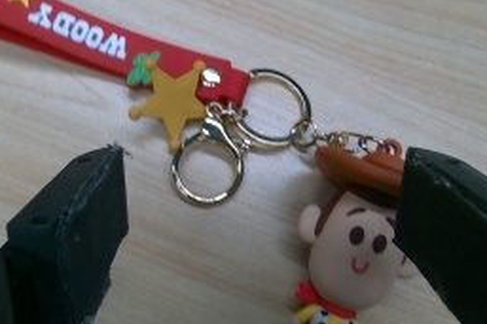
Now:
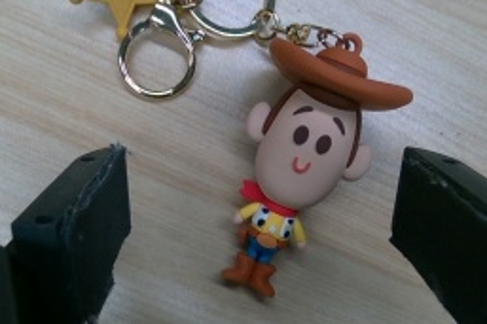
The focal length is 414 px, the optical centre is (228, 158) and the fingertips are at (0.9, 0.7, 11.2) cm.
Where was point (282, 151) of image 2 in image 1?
[338, 252]
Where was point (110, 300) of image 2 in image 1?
out of view
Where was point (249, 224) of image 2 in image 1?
out of view
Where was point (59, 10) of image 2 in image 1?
[117, 126]
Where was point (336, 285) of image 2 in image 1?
out of view
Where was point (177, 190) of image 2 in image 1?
[230, 295]
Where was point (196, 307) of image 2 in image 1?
out of view
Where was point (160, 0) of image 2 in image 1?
[209, 115]
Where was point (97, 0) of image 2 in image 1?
[153, 116]
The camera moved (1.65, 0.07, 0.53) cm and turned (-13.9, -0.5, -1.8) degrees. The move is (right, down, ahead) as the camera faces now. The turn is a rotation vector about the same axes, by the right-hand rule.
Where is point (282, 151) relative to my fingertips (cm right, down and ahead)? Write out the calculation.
Match in image 1: (338, 252)
Lens distortion: small
With the camera's turn undone = (338, 252) rotated by (13.9, 0.5, 1.8) degrees = (338, 153)
Parallax in x = 338 - 282 = 56 px
Pixels from centre = 338 - 228 = 110 px
Depth = (focal length · move right - pixels from centre · move ahead) / parallax = (414 · 1.65 - 110 · 0.53) / 56 = (683.1 - 58.3) / 56 = 624.8 / 56 = 11.2 cm
Right of the camera = (x - centre x) · depth / focal length = (282 - 228) · 11.2 / 414 = 1.5 cm
Down from the camera = (y - centre y) · depth / focal length = (151 - 158) · 11.2 / 414 = -0.2 cm
From the fingertips = (right, down, depth) - fingertips = (1.5, -0.2, 11.2) - (0.9, 0.7, 11.2) = (0.6, -0.9, 0.0) cm
Would the fingertips close on that exact spot? yes
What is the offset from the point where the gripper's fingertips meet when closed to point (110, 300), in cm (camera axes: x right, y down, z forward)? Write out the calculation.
Match in image 1: out of view, so can't triangulate
Depth by eye ≈ 12.1 cm
Right of the camera = (x - centre x) · depth / focal length = (110 - 228) · 12.1 / 414 = -3.4 cm
Down from the camera = (y - centre y) · depth / focal length = (300 - 158) · 12.1 / 414 = 4.2 cm
From the fingertips = (right, down, depth) - fingertips = (-3.4, 4.2, 12.1) - (0.9, 0.7, 11.2) = (-4.3, 3.5, 0.9) cm
Would the fingertips close on that exact spot? no
